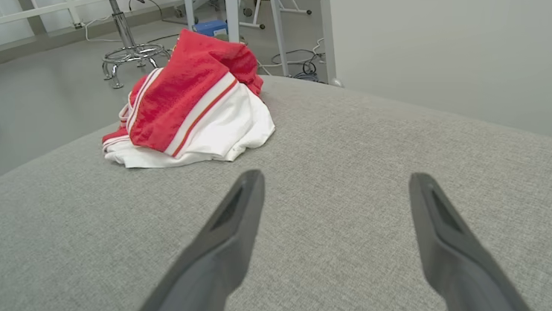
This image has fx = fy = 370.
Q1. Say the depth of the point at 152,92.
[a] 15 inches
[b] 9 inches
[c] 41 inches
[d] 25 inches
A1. a

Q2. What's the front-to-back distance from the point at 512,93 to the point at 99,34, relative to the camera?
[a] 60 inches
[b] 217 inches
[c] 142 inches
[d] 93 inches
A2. d

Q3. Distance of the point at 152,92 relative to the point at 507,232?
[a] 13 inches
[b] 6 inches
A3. a

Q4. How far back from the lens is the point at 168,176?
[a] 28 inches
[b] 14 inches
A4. b

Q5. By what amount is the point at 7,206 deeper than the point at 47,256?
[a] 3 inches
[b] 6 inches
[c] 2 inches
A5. a

